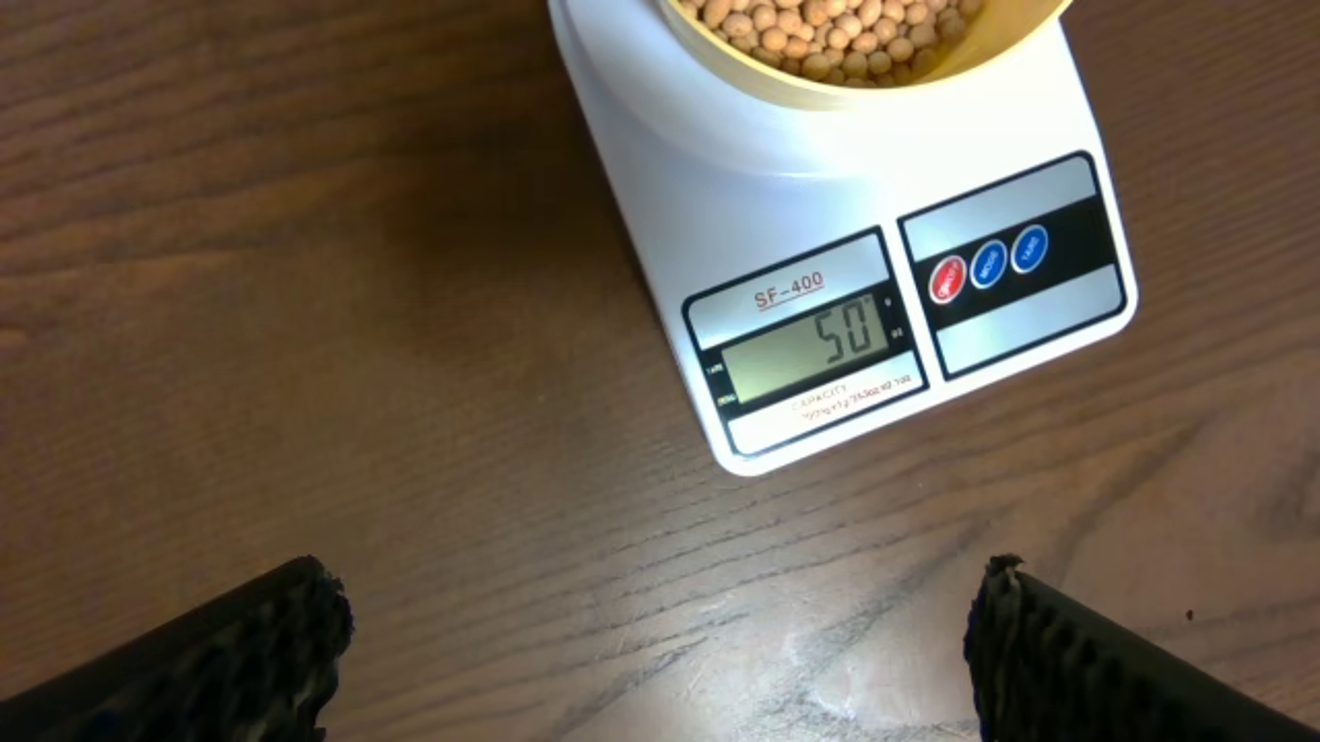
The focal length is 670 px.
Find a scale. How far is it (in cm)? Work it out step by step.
Pixel: (881, 246)
Endpoints: (635, 245), (1080, 79)
Size in the image = √((1080 - 635)² + (245 - 79)²) = 475 px
True size ≈ 15.1 cm
Depth = focal length × true size / size in the image = 670 × 15.1 / 475 = 21.3 cm
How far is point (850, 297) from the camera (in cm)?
21.1
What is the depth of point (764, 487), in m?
0.232
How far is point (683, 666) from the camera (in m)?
0.232
